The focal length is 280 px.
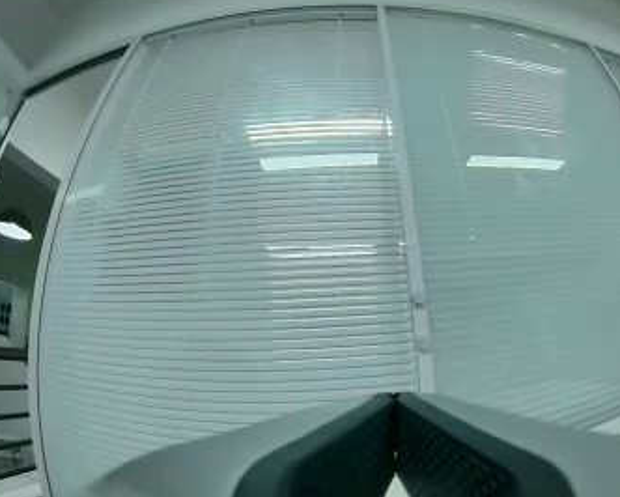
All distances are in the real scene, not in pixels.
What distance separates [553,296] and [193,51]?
1474mm

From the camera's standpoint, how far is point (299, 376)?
1.879 ft

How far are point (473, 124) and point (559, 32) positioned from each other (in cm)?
90.7

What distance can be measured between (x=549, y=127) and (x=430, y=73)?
1.444ft

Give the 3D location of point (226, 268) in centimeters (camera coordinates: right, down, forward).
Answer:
(-19.6, 4.6, 67.4)

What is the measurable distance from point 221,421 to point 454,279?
608 mm

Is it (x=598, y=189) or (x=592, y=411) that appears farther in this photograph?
(x=598, y=189)

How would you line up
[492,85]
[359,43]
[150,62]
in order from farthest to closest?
[150,62]
[359,43]
[492,85]

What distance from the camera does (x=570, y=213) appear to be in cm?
56.7

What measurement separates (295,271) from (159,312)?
35.0cm

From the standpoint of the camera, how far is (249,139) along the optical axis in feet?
2.580

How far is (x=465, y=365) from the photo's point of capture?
521mm

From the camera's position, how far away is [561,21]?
2.615 feet

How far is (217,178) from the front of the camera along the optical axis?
76.0cm

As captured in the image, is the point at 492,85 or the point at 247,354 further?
the point at 492,85

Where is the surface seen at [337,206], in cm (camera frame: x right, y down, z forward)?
(6.4, -10.2, 67.8)

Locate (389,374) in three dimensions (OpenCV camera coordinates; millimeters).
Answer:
(156, 266, 542)

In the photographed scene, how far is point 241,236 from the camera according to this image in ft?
2.275

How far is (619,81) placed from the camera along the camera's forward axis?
66.7 cm

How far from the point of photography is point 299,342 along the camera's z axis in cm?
59.4

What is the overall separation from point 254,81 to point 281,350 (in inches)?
32.23

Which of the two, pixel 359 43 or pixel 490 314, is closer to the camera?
pixel 490 314

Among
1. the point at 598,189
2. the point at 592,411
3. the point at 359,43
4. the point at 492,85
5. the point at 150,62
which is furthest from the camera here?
the point at 150,62
